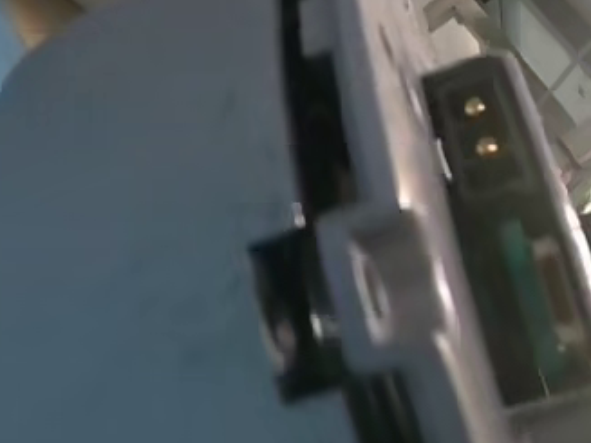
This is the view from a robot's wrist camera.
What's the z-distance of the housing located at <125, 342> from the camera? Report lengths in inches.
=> Maybe 2.3 in.
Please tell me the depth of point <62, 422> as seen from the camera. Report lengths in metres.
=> I'd say 0.059 m.
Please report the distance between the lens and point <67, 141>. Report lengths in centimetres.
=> Maybe 6.5 cm.
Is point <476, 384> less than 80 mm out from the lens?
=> yes
